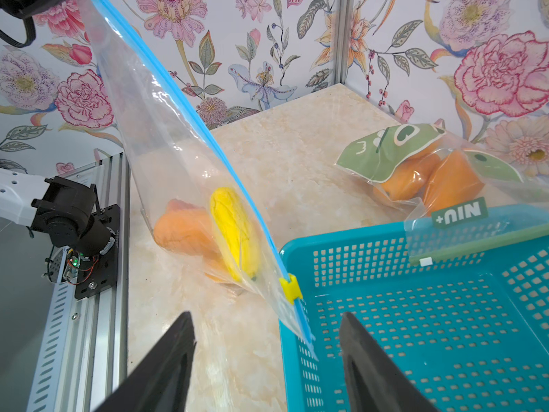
true distance the surface at [520, 281] to the surface at [462, 22] (inches): 17
the surface at [520, 281] distance from viewpoint (inches): 13
the surface at [160, 390] distance from viewpoint (inches): 3
distance camera to the surface at [462, 22] (inches): 17
spatial distance the surface at [291, 351] to the surface at [60, 189] (inches): 17
the surface at [25, 307] distance from lens (inches): 17
the surface at [60, 189] distance to camera (inches): 15
the surface at [291, 351] range from camera (inches): 9
